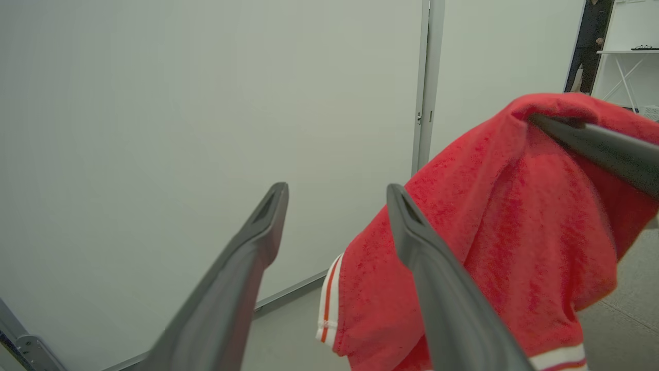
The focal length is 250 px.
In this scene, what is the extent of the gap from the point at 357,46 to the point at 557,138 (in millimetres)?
533

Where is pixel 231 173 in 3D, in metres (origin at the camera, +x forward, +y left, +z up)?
(0.532, 0.210, 0.006)

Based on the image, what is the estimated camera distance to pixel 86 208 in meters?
0.419

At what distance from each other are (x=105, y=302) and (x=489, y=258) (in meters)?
0.684

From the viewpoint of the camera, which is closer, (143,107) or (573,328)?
(573,328)

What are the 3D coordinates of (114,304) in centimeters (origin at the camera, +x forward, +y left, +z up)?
(49.4, 45.1, -26.8)

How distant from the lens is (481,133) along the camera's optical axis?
13.8 cm

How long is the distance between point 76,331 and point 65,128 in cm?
42.0

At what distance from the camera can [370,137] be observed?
0.691 meters

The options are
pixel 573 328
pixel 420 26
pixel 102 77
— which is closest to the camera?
pixel 573 328

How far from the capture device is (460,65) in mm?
774

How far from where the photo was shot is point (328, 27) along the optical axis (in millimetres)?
524

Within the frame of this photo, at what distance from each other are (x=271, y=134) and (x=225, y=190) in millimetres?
156

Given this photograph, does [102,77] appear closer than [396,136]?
Yes

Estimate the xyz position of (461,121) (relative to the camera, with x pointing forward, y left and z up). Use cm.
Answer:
(87.1, -46.0, 19.1)

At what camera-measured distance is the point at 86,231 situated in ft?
1.409

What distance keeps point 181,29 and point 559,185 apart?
517mm

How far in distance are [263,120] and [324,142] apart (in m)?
0.162

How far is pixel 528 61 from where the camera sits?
953mm

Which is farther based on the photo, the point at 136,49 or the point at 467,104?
the point at 467,104

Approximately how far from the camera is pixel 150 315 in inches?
21.29

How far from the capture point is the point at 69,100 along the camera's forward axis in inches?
14.17

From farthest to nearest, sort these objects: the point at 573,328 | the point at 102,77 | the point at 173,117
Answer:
the point at 173,117
the point at 102,77
the point at 573,328
